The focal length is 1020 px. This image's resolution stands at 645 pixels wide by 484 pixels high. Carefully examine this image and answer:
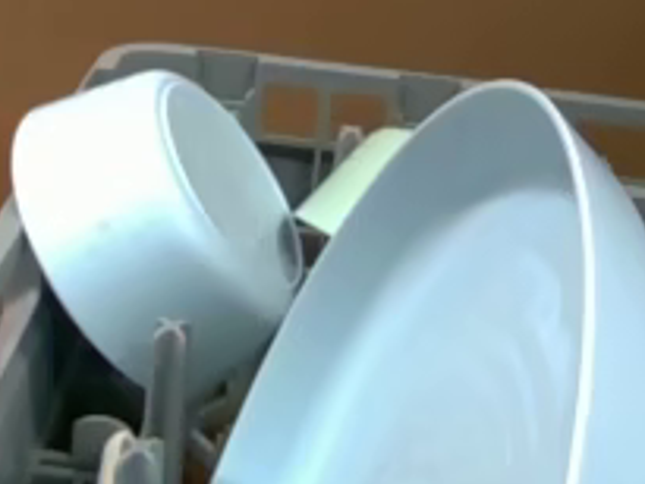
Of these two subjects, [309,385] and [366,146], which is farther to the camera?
[366,146]

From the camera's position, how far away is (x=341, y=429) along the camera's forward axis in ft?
0.87

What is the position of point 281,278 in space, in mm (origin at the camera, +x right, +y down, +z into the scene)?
(-14, 12, 353)

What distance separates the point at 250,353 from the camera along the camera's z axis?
344 millimetres

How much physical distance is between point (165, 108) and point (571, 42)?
0.33 metres

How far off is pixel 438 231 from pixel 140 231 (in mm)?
114

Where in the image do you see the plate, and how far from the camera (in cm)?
(432, 400), 22.9 cm

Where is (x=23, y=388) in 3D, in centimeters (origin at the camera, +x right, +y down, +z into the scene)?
(-9.5, 4.6, 32.5)

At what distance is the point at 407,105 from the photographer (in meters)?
0.47

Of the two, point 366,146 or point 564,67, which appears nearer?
point 366,146

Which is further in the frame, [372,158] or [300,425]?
[372,158]

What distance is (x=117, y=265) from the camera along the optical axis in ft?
1.02

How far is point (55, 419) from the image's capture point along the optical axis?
0.36 m

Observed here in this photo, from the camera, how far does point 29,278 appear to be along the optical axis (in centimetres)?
33.9

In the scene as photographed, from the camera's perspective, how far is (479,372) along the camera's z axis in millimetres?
211

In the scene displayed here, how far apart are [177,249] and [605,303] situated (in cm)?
20.1

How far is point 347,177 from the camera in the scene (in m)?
0.36
